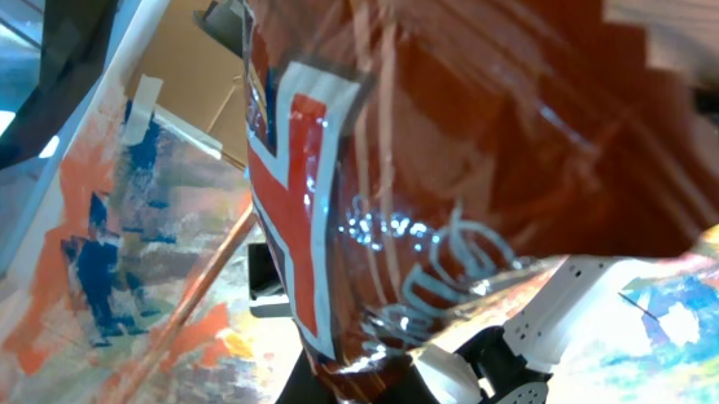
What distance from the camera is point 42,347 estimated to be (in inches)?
47.04

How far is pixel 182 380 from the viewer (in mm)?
1269

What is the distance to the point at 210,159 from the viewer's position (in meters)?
1.04

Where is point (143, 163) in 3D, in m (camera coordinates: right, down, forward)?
(-0.545, -0.096, 1.032)

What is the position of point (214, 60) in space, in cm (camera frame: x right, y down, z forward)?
(-33.2, -32.4, 93.6)

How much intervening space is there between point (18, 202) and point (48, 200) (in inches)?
2.58

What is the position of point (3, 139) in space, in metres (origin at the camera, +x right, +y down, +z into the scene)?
(-0.694, -0.122, 0.780)

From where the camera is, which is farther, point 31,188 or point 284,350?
point 284,350

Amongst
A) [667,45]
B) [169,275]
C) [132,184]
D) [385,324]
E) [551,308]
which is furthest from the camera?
[169,275]

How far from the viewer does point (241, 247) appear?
1130 mm

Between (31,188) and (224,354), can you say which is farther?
(224,354)

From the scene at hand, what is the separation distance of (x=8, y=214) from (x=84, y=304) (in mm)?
330

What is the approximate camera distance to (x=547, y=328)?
0.51 meters

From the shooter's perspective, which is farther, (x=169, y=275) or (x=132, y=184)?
(x=169, y=275)

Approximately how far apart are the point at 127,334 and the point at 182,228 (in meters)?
0.39

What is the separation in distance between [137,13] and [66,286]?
0.77 metres

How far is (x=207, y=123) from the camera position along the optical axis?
988mm

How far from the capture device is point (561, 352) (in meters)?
0.52

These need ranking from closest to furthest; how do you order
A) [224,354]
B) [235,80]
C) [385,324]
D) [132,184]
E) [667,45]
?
[385,324], [667,45], [235,80], [132,184], [224,354]

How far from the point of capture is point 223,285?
116.7 centimetres

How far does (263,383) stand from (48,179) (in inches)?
32.71

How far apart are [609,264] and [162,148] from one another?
965 mm

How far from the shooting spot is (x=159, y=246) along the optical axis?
111.4 centimetres
